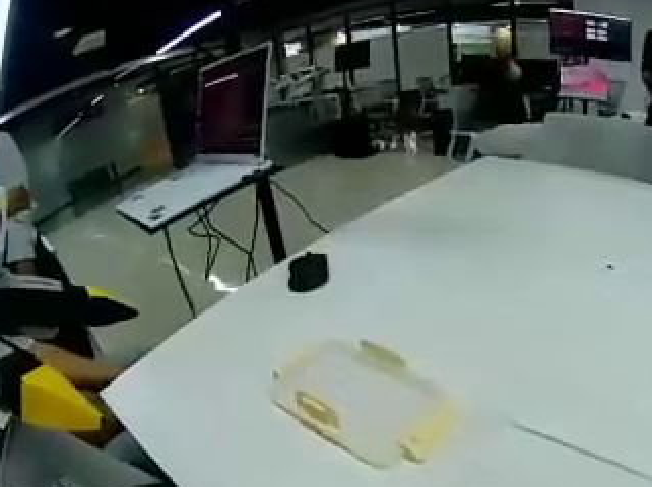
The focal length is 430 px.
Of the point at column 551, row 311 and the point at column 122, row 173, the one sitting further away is the point at column 122, row 173.
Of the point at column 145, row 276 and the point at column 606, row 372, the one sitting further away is the point at column 145, row 276.
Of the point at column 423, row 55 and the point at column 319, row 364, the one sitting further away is the point at column 423, row 55.
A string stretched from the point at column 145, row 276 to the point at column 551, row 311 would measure 9.1 feet.
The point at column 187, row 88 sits 17.7 feet from the camera.
